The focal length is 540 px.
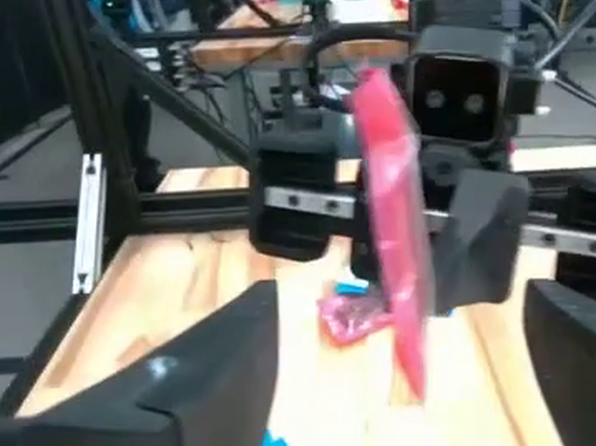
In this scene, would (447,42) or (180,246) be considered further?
(180,246)

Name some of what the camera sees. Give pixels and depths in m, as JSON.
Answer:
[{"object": "table", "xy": [319, 403], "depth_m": 0.413}]

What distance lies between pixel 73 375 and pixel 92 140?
0.848 feet

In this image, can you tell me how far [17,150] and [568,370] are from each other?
3.82m

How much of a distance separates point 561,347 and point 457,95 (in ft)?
0.57

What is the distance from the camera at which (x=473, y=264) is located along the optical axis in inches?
8.49

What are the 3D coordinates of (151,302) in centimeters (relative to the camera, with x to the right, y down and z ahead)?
(-14.1, 7.8, 55.4)

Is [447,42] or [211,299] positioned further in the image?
[211,299]

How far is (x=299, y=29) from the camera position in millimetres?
1581

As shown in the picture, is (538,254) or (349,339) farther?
(538,254)

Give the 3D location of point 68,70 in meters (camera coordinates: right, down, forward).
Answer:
(-0.229, -0.154, 0.577)

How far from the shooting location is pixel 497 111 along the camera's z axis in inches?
9.27

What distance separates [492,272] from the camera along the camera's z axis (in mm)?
222

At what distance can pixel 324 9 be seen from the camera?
1651mm

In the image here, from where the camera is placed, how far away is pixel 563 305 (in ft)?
0.29

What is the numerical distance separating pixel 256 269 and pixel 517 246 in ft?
1.28

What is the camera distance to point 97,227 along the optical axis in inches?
23.81

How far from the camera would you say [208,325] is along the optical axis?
0.08 m
